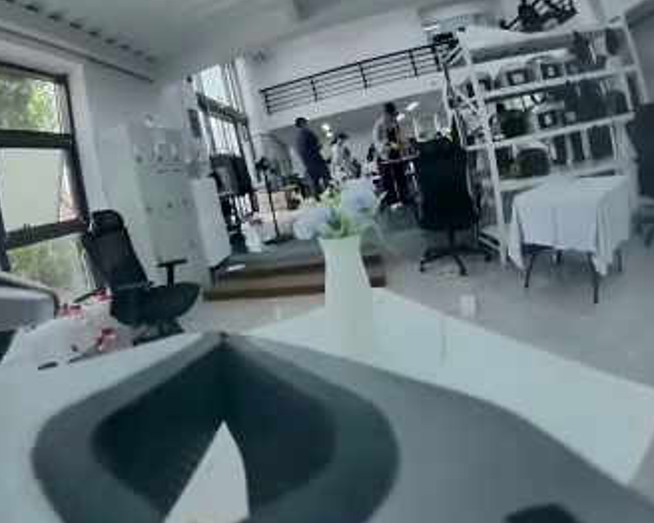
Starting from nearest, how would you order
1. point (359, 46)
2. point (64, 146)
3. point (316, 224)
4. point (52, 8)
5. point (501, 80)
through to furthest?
point (316, 224) < point (52, 8) < point (64, 146) < point (501, 80) < point (359, 46)

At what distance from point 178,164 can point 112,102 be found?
96.1 cm

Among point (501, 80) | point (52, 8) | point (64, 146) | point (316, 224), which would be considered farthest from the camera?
point (501, 80)

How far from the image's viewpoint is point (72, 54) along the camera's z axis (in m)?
1.587

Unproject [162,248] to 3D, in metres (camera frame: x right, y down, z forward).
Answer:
(-1.423, -0.067, 2.374)

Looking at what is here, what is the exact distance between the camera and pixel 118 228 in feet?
6.110

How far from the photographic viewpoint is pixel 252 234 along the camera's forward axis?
4.057m

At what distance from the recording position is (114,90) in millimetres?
2171

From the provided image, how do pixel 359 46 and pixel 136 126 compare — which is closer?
pixel 136 126

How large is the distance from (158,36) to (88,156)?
1560 mm

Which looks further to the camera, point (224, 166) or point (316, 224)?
point (224, 166)

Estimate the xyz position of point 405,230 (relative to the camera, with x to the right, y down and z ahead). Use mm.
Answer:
(843, -308, 3294)

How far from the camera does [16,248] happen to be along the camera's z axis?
1.512m

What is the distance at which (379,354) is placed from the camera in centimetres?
60.6

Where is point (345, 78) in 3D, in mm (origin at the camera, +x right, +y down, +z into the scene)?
(423, -2693, 4073)

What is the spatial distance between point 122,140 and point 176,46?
1640 mm

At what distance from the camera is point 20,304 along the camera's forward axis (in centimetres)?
14.8

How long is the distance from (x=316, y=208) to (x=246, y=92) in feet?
14.568

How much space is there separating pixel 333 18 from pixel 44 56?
2.884m

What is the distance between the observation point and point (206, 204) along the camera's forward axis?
10.409ft

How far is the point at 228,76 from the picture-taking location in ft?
12.691

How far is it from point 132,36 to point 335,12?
7.221ft
